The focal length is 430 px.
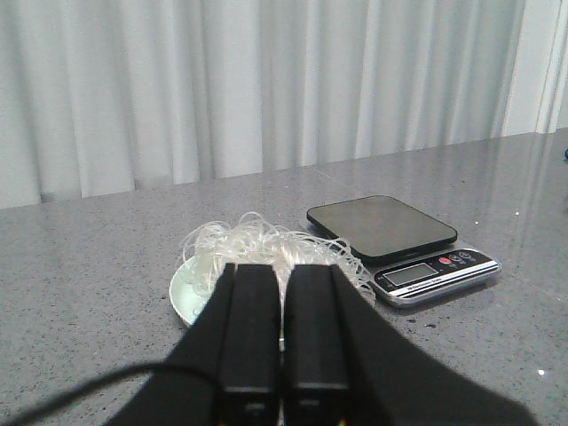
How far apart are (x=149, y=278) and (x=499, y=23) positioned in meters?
0.952

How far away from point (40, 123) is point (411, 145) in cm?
73.6

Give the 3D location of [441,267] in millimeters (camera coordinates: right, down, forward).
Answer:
(162, 77, 451)

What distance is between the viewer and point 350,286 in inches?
4.03

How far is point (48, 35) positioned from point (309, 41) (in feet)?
1.382

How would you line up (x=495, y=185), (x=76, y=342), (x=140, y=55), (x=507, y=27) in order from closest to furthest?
1. (x=76, y=342)
2. (x=140, y=55)
3. (x=495, y=185)
4. (x=507, y=27)

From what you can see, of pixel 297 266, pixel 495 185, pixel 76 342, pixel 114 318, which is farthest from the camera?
pixel 495 185

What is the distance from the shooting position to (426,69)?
3.061 ft

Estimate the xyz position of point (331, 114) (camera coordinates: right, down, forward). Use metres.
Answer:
(0.095, -0.162, 0.887)

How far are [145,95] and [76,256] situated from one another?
0.307 m

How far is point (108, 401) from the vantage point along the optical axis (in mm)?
316

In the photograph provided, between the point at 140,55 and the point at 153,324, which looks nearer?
the point at 153,324

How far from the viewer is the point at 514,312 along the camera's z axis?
0.417 m

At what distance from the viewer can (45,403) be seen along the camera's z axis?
0.315 m

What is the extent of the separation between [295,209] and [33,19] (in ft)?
1.501

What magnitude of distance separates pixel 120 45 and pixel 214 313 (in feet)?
2.236

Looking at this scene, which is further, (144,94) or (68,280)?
(144,94)

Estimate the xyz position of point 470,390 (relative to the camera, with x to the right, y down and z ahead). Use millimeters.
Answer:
(28, 29, 65)

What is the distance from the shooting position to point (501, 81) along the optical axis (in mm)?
1066

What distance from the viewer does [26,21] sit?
0.611 metres

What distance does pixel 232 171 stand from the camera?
0.820m

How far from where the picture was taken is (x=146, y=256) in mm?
519

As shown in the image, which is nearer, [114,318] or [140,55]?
[114,318]
